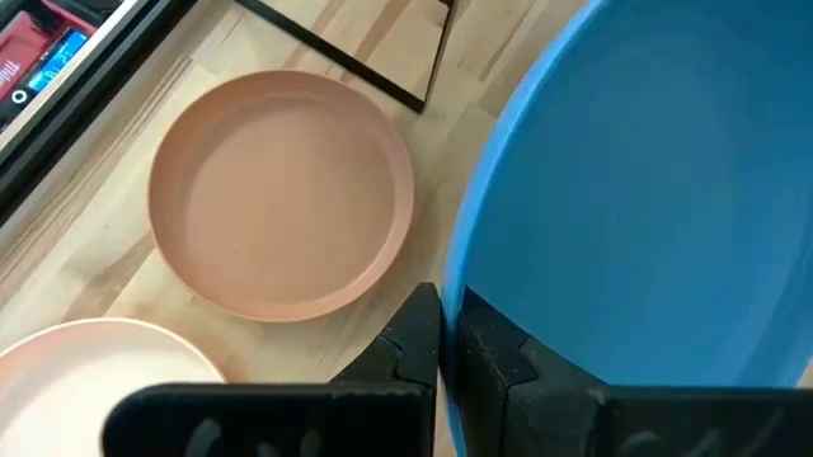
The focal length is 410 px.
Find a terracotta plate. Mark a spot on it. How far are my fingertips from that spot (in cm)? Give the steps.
Where the fingertips would meet: pixel (447, 303), depth ≈ 11.0 cm
Terracotta plate: pixel (282, 191), depth ≈ 31.2 cm
Ahead = object depth - fingertip depth = 31.2 - 11.0 = 20.2 cm
Right of the fingertips ≈ -10.6 cm
Down from the fingertips ≈ -5.0 cm
Straight-line distance = √(ahead² + right² + down²) = √(20.2² + (-10.6)² + (-5.0)²) = 23.4 cm
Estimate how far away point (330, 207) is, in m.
0.31
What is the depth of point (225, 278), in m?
0.29
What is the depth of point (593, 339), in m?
0.14
